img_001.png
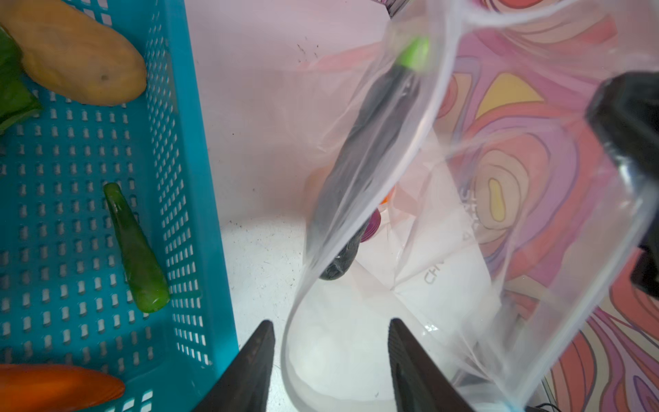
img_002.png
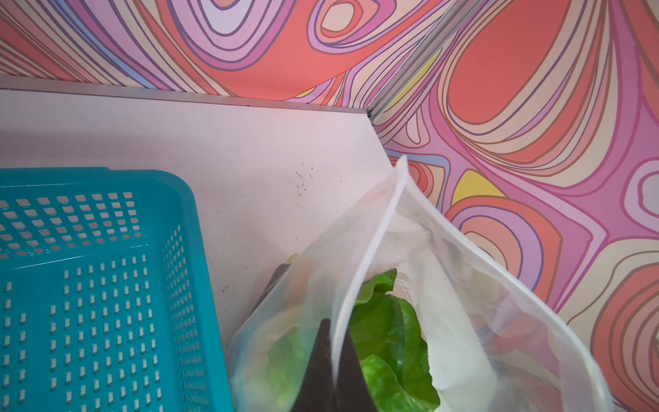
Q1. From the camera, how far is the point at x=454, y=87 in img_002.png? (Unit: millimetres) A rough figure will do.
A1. ~551 mm

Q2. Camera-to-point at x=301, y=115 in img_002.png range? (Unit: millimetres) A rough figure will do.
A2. ~535 mm

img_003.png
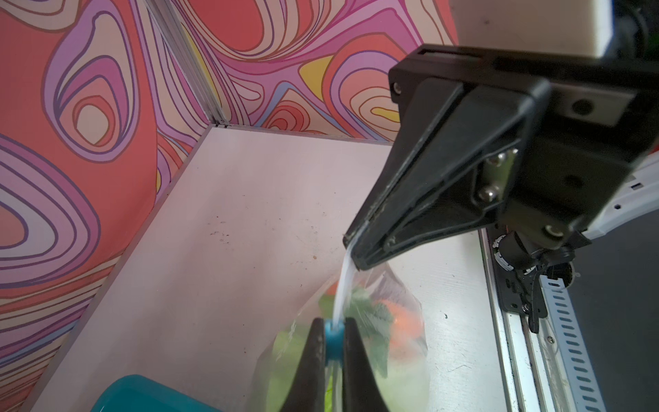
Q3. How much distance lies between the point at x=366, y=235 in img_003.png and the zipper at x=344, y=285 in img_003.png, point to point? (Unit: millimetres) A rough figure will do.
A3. ~22 mm

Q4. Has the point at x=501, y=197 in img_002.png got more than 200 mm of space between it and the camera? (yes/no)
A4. yes

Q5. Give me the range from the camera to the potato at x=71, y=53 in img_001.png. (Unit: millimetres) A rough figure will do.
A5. ~170 mm

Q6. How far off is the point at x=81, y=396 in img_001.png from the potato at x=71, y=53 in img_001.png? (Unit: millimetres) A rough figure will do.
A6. ~226 mm

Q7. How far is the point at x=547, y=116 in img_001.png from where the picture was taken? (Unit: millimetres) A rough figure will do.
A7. ~428 mm

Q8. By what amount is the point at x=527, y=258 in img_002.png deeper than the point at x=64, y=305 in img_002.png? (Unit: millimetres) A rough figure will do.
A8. ~263 mm

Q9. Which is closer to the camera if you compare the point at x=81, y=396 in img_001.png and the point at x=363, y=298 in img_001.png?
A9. the point at x=81, y=396 in img_001.png

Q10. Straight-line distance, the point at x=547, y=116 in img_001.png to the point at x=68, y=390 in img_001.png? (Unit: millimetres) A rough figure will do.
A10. ~690 mm

